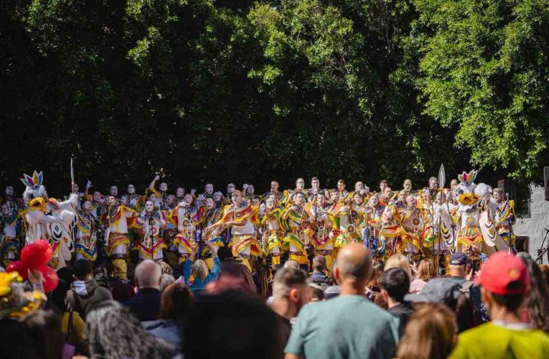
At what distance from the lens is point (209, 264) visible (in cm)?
1838

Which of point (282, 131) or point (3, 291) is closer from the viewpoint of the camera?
point (3, 291)

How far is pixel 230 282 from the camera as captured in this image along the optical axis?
5250 millimetres

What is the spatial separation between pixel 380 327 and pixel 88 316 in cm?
143

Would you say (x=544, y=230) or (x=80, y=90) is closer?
(x=80, y=90)

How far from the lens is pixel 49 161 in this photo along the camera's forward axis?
21578 millimetres

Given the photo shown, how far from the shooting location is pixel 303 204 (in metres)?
19.9

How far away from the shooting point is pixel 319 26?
76.6ft

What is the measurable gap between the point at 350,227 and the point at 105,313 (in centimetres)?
1609

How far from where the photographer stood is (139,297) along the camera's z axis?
5.75 meters

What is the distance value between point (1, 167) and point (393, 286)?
1809cm

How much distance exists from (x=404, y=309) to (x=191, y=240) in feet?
49.1

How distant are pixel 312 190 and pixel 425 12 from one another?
6728mm

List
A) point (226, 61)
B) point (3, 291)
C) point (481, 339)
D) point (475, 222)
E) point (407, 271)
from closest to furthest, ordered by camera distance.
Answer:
point (481, 339) < point (3, 291) < point (407, 271) < point (475, 222) < point (226, 61)

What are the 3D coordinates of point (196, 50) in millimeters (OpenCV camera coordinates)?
(-2184, -3597, 22703)

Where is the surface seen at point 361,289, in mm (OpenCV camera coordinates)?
(452, 574, 4234)

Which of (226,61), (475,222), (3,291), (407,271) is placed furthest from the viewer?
(226,61)

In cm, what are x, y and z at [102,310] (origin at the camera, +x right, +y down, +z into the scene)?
(-81, 62, 384)

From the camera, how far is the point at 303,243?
63.4 ft

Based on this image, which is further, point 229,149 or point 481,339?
point 229,149

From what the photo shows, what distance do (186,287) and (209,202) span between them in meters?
15.4

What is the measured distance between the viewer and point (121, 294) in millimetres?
6434

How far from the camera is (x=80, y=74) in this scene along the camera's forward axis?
829 inches
